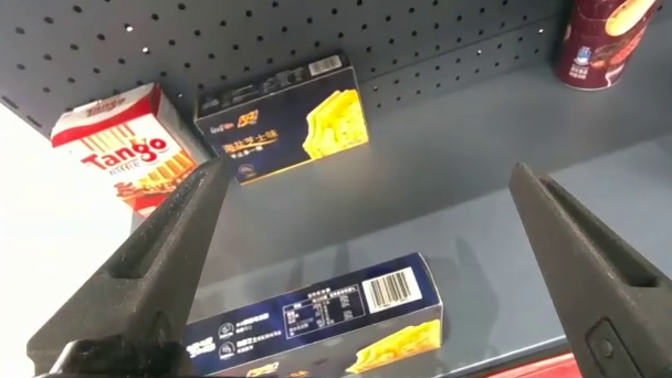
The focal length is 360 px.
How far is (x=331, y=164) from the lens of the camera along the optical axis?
432mm

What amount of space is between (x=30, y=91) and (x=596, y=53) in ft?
1.800

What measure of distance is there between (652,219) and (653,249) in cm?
3.0

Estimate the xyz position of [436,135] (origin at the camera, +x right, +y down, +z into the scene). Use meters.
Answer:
(0.115, -0.062, 0.422)

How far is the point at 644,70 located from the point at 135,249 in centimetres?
53.2

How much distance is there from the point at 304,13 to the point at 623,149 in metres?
0.338

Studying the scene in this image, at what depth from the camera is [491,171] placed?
0.376 m

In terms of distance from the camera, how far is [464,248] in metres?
0.334

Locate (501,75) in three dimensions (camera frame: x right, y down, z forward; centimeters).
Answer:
(20.5, -14.0, 45.5)

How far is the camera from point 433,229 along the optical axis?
35.3cm

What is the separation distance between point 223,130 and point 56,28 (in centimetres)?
15.4

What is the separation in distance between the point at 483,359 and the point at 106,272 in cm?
28.2

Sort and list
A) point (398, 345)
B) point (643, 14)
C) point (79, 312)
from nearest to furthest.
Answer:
point (79, 312) → point (398, 345) → point (643, 14)

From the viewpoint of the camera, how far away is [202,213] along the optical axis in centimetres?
10.0

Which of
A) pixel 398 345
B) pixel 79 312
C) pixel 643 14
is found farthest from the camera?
pixel 643 14

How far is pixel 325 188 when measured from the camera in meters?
0.411

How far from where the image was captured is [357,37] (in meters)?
0.382

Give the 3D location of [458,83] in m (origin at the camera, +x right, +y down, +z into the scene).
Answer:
(0.150, -0.130, 0.452)

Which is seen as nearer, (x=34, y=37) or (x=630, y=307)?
(x=630, y=307)

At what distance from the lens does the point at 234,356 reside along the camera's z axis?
0.212 metres

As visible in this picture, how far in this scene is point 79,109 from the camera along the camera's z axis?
35.3cm

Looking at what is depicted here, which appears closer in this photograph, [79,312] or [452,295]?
[79,312]

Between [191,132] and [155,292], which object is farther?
[191,132]
